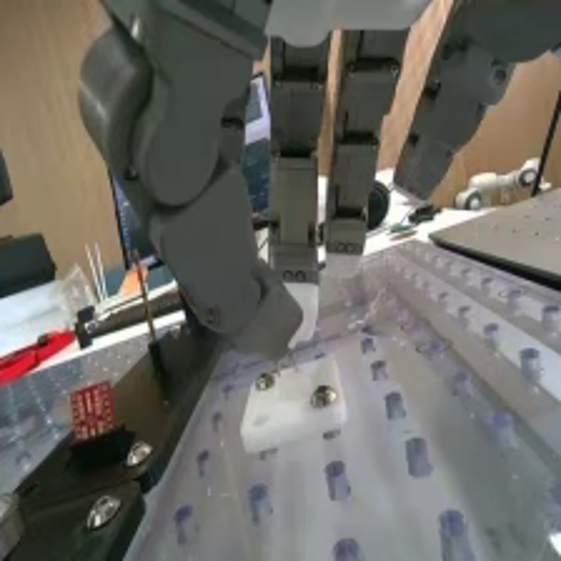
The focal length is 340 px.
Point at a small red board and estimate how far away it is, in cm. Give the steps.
Position in the image: (91, 406)
Edge pixels: (74, 415), (113, 407)
Span in the image = √((113 - 74)² + (415 - 407)²) = 40 px
True span ≈ 1.8 cm
Distance from the camera = focal length · true span / span in the image = 340 · 1.8 / 40 = 15.3 cm
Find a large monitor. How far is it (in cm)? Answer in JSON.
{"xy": [259, 118], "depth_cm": 95.6}
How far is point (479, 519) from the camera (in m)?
0.078
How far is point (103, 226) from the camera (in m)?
2.809
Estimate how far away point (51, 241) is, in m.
2.843
